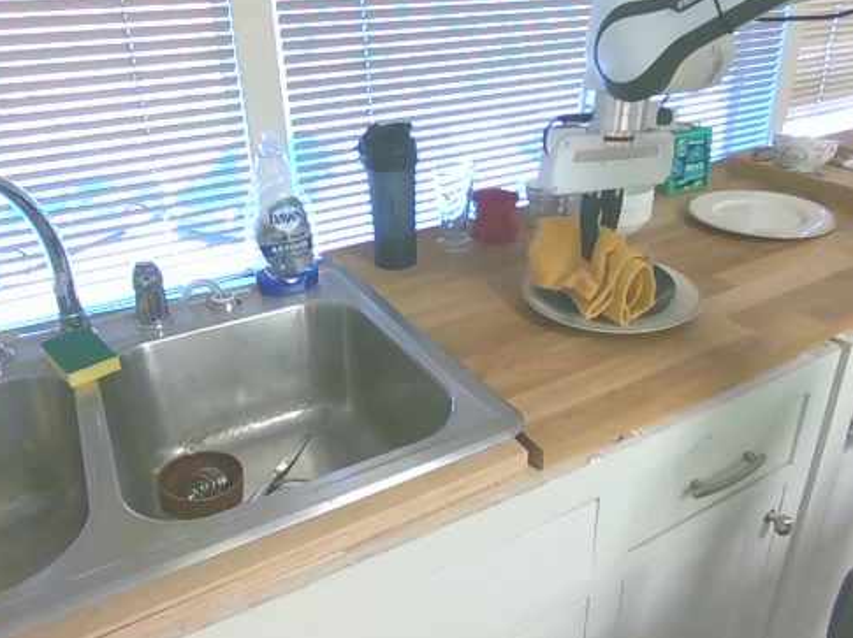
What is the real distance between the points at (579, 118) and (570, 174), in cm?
7.0
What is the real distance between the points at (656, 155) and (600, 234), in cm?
12.7
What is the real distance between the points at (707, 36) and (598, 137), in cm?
21.7
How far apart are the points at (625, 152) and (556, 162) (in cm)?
11.0
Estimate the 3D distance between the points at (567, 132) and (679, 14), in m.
0.206
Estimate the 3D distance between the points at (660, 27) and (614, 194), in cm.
27.0
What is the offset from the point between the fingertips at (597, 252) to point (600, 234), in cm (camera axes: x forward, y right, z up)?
-2.2, -0.1, 2.3
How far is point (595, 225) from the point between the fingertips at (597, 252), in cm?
4.7
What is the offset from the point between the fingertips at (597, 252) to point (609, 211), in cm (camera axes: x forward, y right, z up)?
-2.9, 0.9, 5.3
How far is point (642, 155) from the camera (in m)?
0.910
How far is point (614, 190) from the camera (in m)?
0.918
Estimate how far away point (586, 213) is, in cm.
93.0
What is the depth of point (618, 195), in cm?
92.4
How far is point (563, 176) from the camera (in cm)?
86.2
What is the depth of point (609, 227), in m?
0.936
